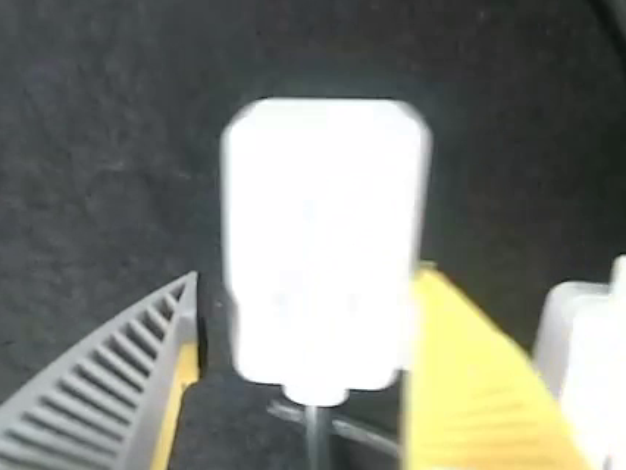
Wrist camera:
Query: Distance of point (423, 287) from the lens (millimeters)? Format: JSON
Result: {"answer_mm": 122}
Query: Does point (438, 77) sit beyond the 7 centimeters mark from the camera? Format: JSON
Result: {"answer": true}
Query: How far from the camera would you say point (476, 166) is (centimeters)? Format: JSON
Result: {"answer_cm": 12.8}
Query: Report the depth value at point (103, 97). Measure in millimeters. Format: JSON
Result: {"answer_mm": 119}
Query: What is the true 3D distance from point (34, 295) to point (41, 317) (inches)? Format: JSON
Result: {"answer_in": 0.2}
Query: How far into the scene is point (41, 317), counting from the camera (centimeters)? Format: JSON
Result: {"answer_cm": 13.2}
